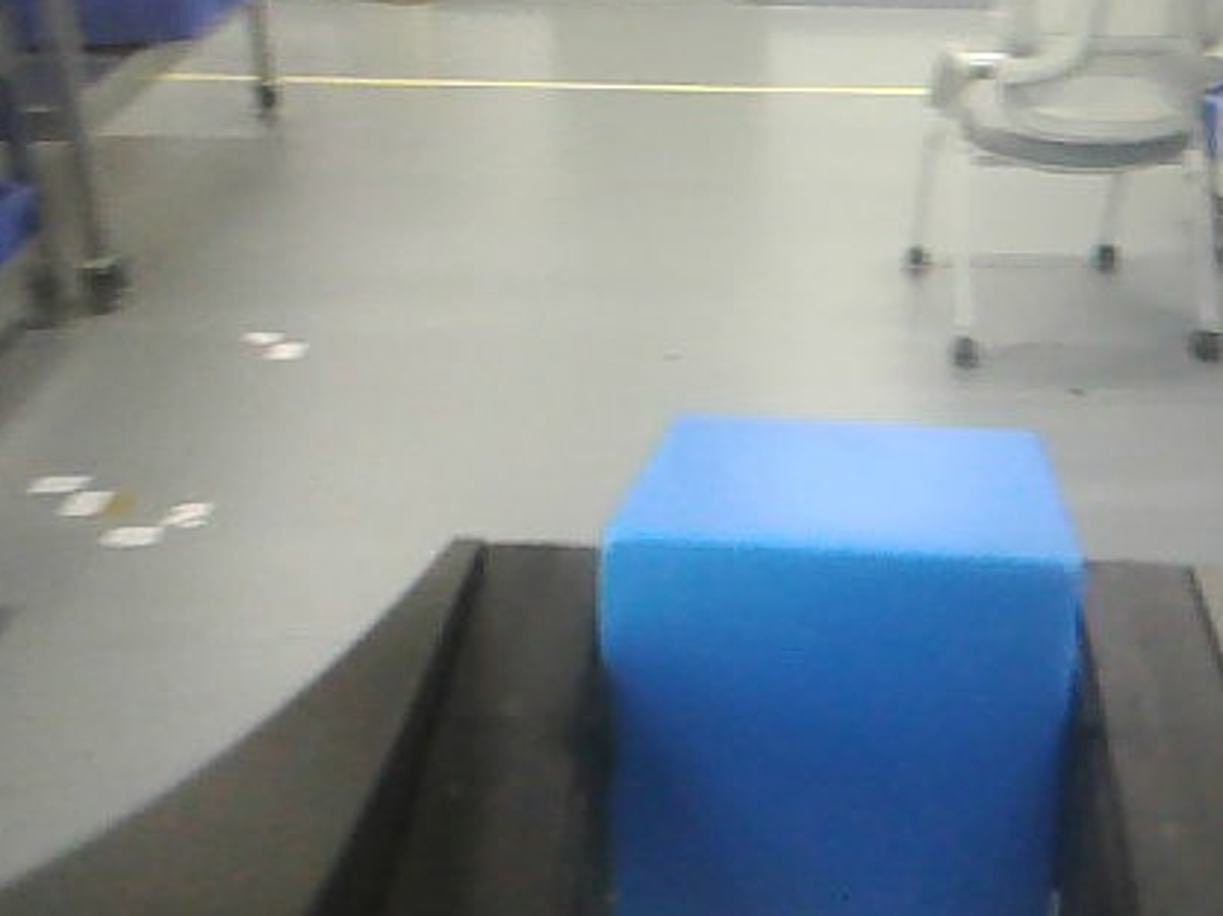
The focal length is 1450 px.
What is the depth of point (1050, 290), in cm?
296.6
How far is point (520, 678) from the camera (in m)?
0.097
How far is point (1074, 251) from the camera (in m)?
3.175
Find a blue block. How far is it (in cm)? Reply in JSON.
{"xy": [838, 602], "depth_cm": 10.0}
